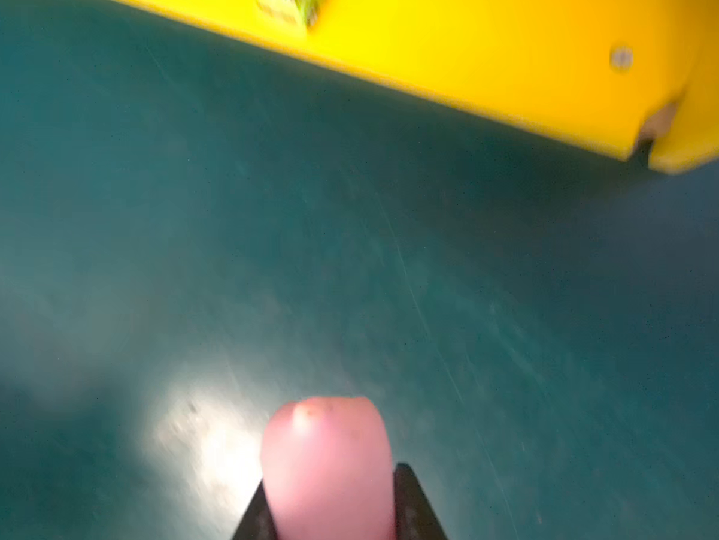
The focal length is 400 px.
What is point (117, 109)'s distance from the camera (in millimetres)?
228

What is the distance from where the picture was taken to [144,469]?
22.1 centimetres

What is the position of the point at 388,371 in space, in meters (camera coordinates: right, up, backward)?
(0.014, -0.049, -0.212)

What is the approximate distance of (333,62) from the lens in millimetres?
214

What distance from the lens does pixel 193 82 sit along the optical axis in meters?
0.224

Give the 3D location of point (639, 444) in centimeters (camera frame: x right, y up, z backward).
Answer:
(13.0, -7.6, -20.3)

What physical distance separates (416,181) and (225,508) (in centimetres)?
19.4

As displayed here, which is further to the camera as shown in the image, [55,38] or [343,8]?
[55,38]

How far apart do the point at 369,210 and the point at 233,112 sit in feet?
0.308

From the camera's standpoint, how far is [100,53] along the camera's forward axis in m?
0.229

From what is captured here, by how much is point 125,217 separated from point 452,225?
0.610 feet

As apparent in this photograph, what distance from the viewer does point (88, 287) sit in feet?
0.742

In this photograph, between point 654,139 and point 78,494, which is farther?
point 78,494

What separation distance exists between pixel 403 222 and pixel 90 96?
20.1 cm

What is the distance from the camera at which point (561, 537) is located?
0.204m

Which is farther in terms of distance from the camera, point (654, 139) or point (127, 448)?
point (127, 448)

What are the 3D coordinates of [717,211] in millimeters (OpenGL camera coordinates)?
(166, 26, -203)

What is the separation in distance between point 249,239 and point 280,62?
0.308 feet

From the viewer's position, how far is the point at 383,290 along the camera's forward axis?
0.701 ft

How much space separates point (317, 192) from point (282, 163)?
0.99 inches

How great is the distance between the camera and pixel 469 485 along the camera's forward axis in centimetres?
20.7
